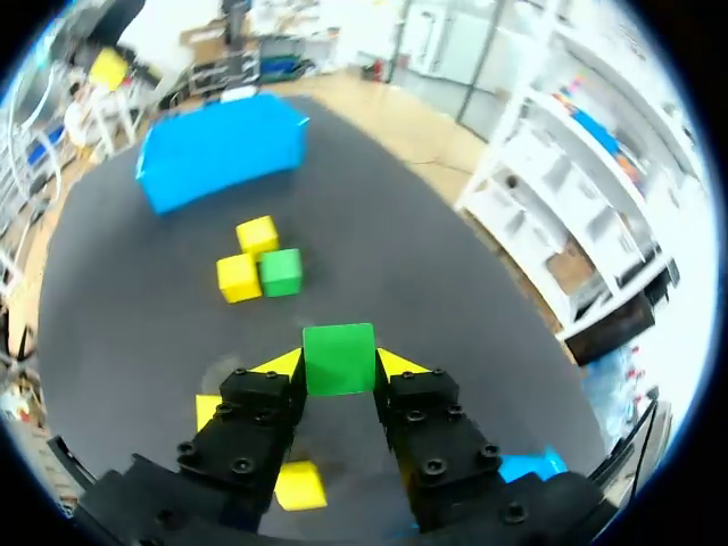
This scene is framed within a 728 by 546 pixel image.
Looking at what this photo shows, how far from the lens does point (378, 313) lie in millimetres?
220

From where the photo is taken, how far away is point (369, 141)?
38.7 cm

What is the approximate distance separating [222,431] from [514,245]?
148.5 centimetres

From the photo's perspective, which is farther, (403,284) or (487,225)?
(487,225)

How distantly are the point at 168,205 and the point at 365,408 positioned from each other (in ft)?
1.068

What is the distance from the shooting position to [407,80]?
2.791m

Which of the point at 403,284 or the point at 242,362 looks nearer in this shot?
the point at 242,362

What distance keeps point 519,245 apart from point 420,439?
144.0cm

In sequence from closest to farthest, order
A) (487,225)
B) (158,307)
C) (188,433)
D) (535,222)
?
(188,433) < (158,307) < (535,222) < (487,225)

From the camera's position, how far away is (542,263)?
1056mm

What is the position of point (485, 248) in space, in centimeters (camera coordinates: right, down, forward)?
(17.9, -2.3, 28.3)

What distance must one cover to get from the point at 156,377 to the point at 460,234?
1.249 ft

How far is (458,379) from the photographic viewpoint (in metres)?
0.191

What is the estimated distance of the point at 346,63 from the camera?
10.318 ft

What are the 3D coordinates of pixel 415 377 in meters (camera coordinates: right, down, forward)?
(0.025, 0.042, 0.082)

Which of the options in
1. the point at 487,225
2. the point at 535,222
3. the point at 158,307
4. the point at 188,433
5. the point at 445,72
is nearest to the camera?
the point at 188,433

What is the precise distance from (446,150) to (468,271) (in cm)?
201.7

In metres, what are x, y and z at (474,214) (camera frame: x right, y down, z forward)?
(0.774, -0.318, 1.324)

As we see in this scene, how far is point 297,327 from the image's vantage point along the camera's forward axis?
0.669ft

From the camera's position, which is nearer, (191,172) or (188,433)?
(188,433)

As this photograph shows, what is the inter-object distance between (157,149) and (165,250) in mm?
219

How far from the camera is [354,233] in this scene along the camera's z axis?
268 millimetres

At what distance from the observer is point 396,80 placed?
2937mm
